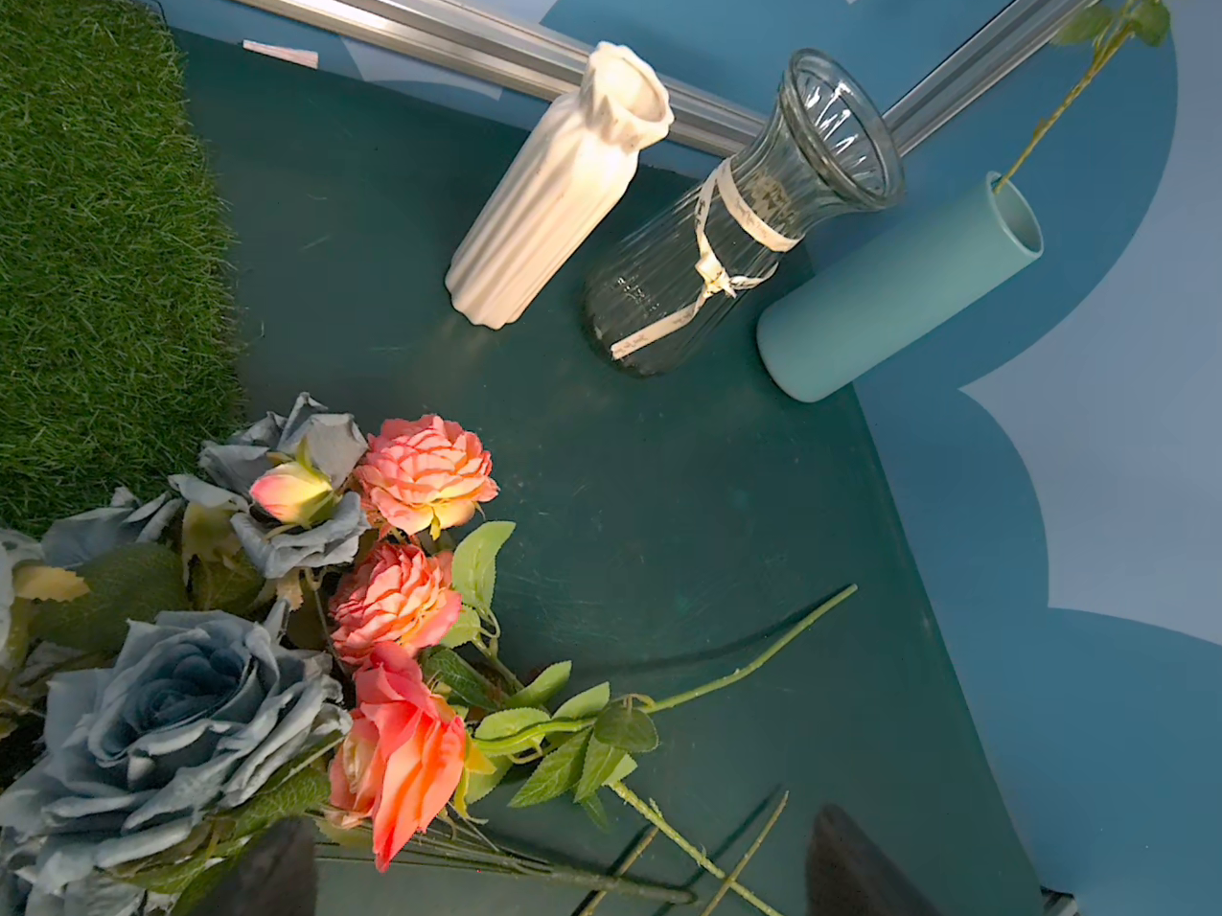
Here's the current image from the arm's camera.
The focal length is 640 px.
Horizontally in the image, is the green stem at column 717, row 684 on the left or the right of the teal vase at column 947, row 257?
a: right b: left
b: left

Imagine sliding the teal vase at column 947, row 257 to where the white ribbon at column 717, row 285 is: how far left/right, up/down and forward/back does it go, by the camera's axes?
a: right: 7.3 inches / down: 1.4 inches / back: 2.6 inches b: left: 7.3 inches / up: 1.4 inches / back: 2.6 inches c: right: 7.3 inches / up: 1.4 inches / back: 2.6 inches d: left: 7.3 inches / down: 1.4 inches / back: 2.6 inches
d: left: 7.3 inches / down: 1.4 inches / back: 2.6 inches

To reach the green stem at column 717, row 684, which vertical direction in the picture must the white ribbed vase at column 569, row 173 travel?
a: up b: down
b: down

Across the image, toward the teal vase at column 947, row 257, which way does the white ribbed vase at column 569, row 173 need to go? Left or right?
a: left b: right
b: right

Assess: is the white ribbed vase at column 569, row 173 too wide for a finger spread of 1 inch?
a: Yes b: No
a: Yes

